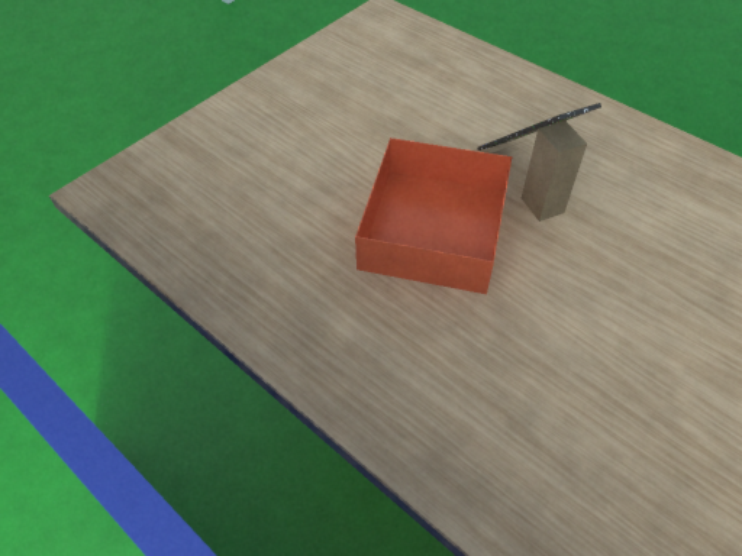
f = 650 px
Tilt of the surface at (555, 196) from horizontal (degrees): 90 degrees
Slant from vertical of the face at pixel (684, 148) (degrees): 90 degrees
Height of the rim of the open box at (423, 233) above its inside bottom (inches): 2.6 inches
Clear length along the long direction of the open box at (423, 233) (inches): 7.7 inches
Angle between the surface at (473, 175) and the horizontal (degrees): 90 degrees
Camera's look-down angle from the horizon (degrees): 53 degrees
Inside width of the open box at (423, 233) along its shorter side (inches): 6.9 inches
